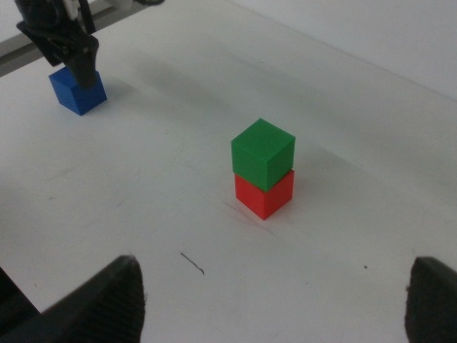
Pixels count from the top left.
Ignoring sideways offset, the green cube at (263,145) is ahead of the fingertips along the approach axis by 34.0 cm.
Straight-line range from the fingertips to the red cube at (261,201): 38.7 cm.
